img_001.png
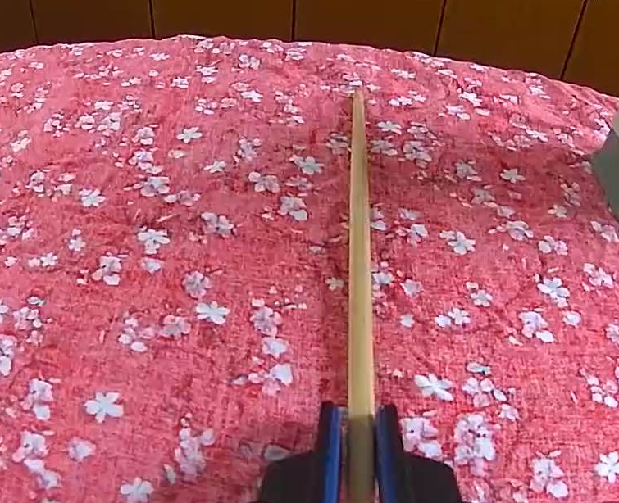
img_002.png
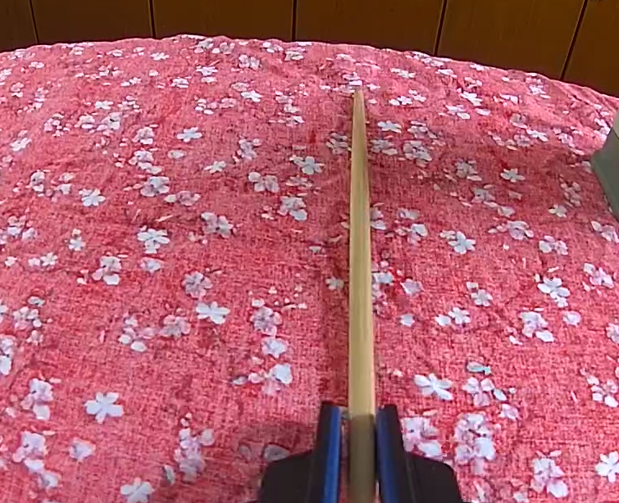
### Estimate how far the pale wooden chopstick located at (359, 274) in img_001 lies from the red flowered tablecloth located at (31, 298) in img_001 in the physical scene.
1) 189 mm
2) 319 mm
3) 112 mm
3

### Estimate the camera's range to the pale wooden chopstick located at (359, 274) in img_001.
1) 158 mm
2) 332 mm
1

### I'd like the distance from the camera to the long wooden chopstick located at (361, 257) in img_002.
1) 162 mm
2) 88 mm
1

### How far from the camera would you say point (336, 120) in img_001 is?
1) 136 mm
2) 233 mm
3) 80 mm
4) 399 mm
2

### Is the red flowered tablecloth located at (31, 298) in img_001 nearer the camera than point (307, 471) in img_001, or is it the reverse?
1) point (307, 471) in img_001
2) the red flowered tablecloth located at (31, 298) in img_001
1

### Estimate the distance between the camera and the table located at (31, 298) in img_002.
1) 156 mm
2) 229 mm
1

